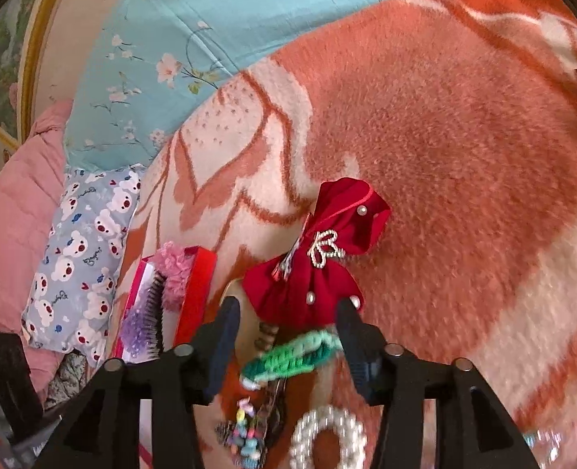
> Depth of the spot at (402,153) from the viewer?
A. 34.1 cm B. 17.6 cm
B.
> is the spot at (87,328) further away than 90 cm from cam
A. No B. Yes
A.
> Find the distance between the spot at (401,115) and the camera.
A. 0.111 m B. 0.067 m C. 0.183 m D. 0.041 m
C.
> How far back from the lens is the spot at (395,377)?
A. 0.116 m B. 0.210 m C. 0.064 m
C.
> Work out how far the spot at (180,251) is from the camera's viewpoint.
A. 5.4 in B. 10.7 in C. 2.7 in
B.
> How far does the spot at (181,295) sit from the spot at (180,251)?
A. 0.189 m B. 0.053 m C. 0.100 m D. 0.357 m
B.
